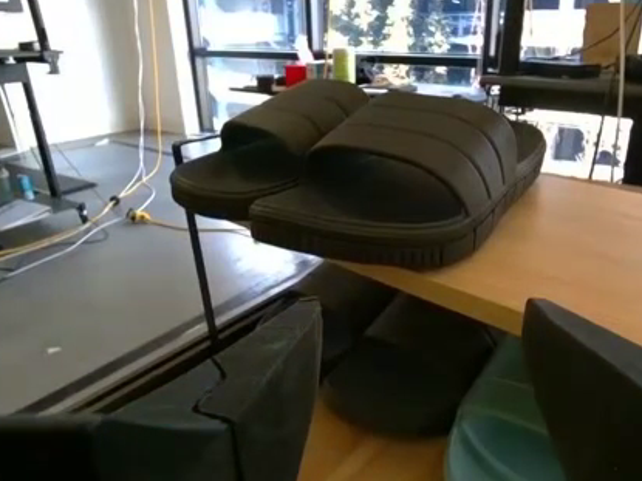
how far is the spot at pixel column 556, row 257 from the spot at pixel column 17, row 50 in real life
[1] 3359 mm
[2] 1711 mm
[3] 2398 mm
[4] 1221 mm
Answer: [1] 3359 mm
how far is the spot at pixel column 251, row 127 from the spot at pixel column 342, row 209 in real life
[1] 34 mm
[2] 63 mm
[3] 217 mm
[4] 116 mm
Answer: [4] 116 mm
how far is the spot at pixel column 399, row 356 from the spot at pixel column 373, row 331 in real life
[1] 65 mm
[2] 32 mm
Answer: [2] 32 mm
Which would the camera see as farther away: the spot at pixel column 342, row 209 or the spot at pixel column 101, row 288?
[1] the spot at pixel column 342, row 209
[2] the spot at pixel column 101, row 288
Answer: [2] the spot at pixel column 101, row 288
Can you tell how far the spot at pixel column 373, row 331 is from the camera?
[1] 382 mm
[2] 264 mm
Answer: [1] 382 mm
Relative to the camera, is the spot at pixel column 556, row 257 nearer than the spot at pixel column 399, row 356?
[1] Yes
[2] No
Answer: [1] Yes
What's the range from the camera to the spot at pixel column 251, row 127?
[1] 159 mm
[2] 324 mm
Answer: [2] 324 mm
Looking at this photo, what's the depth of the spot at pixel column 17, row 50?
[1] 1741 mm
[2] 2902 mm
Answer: [2] 2902 mm
